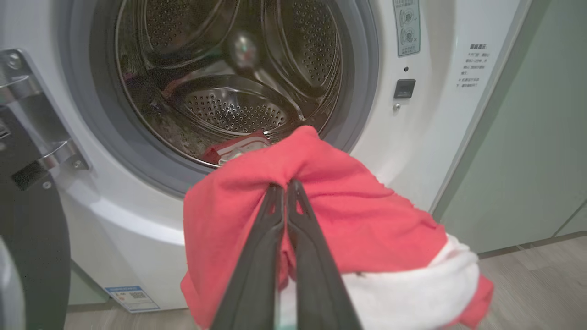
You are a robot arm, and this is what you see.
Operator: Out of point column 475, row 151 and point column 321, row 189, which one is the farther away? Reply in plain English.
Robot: Out of point column 475, row 151 and point column 321, row 189, the one further from the camera is point column 475, row 151.
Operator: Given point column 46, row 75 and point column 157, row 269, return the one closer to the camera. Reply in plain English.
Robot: Of point column 46, row 75 and point column 157, row 269, nearest the camera position is point column 46, row 75.
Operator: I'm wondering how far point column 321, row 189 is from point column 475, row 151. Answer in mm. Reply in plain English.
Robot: As the crow flies, point column 475, row 151 to point column 321, row 189 is 337mm.
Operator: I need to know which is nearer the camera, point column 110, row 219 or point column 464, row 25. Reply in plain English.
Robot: Comparing point column 110, row 219 with point column 464, row 25, the nearer to the camera is point column 464, row 25.
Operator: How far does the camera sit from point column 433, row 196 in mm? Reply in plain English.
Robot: The range from the camera to point column 433, row 196 is 364mm.
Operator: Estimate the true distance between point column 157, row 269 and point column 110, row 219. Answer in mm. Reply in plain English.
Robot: Point column 157, row 269 and point column 110, row 219 sit about 139mm from each other.
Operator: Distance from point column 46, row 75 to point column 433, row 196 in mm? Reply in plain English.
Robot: distance from point column 433, row 196 to point column 46, row 75 is roughly 521mm
